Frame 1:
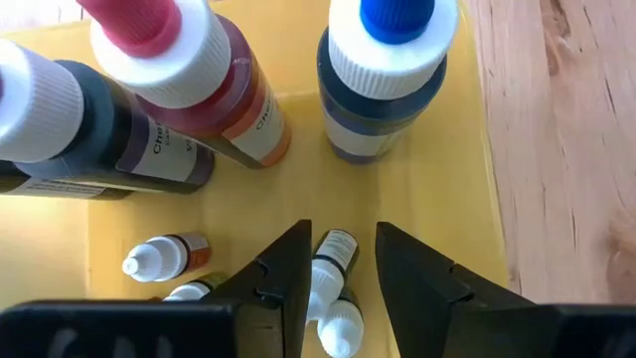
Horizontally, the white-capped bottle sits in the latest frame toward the left.
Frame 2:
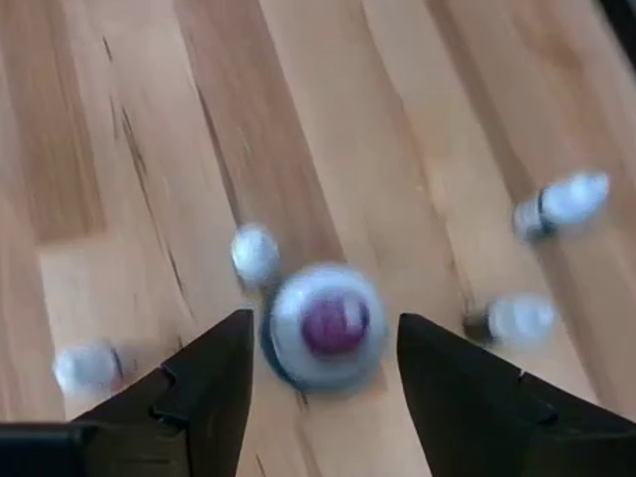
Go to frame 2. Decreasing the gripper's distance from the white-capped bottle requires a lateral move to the right.
